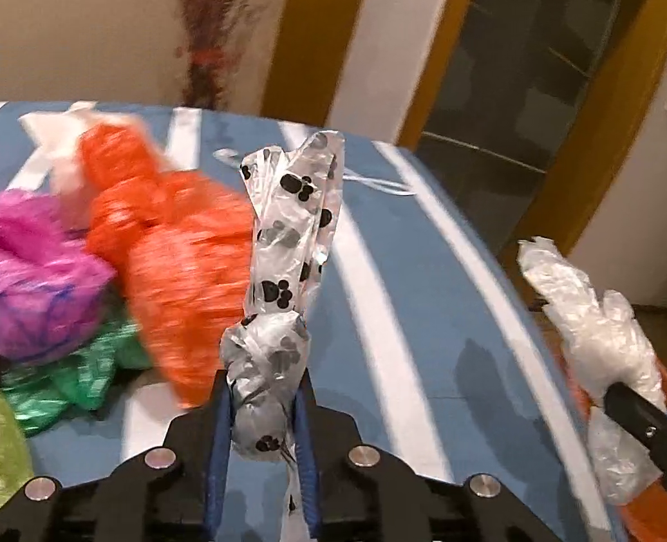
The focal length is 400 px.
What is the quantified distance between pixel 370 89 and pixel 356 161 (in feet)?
1.80

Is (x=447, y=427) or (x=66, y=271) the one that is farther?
(x=447, y=427)

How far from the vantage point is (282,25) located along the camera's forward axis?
732mm

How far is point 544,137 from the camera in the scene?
1.49m

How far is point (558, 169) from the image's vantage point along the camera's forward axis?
1.53 meters

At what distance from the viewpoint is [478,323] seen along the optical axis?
0.973ft

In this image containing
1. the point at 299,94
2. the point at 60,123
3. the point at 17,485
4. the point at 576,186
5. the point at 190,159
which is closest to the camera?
the point at 17,485

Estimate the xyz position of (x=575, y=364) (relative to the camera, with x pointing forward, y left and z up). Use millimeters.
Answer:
(182, -134, -48)

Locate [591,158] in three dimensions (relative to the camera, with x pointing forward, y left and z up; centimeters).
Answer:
(136.0, -110.2, 46.6)

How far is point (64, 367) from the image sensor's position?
138 millimetres

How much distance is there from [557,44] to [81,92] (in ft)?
5.31

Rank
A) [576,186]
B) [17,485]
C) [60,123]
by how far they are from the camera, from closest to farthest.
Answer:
1. [17,485]
2. [60,123]
3. [576,186]

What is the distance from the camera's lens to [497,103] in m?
1.34

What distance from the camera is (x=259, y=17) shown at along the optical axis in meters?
0.71

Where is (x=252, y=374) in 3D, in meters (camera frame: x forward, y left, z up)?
(0.102, 0.021, -0.028)

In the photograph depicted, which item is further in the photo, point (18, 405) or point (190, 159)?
point (190, 159)

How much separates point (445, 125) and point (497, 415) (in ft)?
4.36

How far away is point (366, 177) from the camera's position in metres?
0.42

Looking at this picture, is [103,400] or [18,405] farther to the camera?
[103,400]

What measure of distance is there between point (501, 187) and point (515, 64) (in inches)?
22.08

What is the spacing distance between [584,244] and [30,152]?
197.6 centimetres

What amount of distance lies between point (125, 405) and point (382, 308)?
0.17 meters

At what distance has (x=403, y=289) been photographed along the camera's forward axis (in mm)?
295
